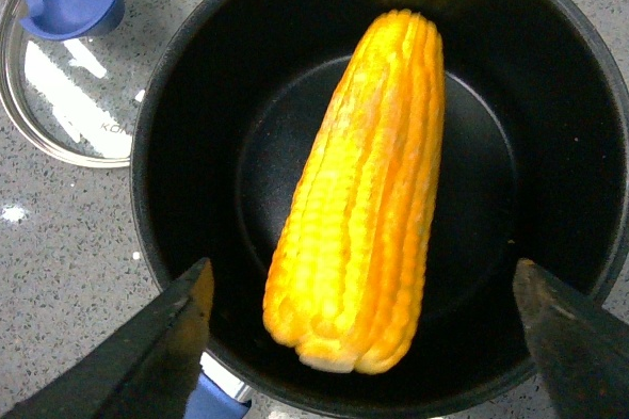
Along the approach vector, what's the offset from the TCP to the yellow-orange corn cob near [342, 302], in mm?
26 millimeters
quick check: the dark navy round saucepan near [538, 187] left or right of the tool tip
right
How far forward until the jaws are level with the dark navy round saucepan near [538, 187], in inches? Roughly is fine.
4 inches
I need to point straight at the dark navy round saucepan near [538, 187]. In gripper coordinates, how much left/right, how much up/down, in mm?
right 93 millimeters / down 34 millimeters
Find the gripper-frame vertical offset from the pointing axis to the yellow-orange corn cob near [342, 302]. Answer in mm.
down 39 millimeters
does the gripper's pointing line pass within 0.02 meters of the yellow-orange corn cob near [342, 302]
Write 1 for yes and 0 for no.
0
